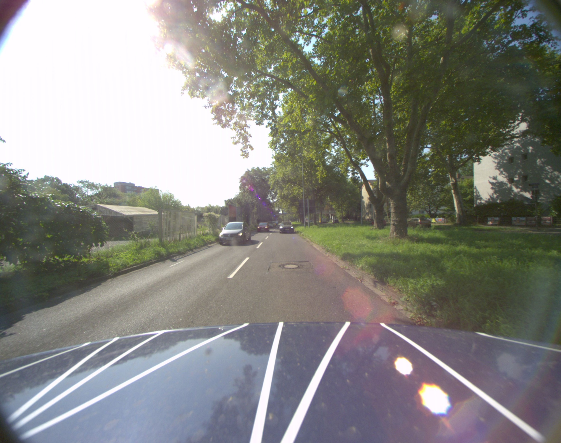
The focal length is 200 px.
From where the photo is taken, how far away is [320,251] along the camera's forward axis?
10972mm

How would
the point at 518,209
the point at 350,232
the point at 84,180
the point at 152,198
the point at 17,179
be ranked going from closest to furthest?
the point at 17,179 < the point at 350,232 < the point at 518,209 < the point at 152,198 < the point at 84,180

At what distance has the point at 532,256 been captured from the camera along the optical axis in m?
5.98

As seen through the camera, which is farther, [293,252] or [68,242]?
[293,252]

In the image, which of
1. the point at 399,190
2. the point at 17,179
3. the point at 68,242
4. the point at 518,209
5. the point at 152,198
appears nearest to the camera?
the point at 17,179

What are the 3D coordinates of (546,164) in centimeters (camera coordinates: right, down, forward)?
(3066, -689, 2279)

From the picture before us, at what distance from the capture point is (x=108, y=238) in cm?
721

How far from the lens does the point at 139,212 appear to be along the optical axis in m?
18.5

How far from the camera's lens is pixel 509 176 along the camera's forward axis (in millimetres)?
26713

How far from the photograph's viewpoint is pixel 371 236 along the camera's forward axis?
14.8 metres

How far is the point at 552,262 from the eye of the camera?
5.38 metres

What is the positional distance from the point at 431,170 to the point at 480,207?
9.79 metres

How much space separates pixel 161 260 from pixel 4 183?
4737 millimetres

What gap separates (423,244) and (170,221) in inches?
510

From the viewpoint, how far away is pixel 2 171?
4525 millimetres

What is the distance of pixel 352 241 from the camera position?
11.5 m

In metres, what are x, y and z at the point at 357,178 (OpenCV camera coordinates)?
(8.52, -5.09, 22.26)

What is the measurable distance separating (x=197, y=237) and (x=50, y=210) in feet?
31.3

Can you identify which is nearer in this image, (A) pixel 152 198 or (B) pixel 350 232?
(B) pixel 350 232

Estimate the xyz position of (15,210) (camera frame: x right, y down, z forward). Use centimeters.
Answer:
(-653, -31, 484)

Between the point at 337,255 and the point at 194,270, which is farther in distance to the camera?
the point at 337,255

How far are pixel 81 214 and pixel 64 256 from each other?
144 cm

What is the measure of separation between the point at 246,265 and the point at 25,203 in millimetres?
6158
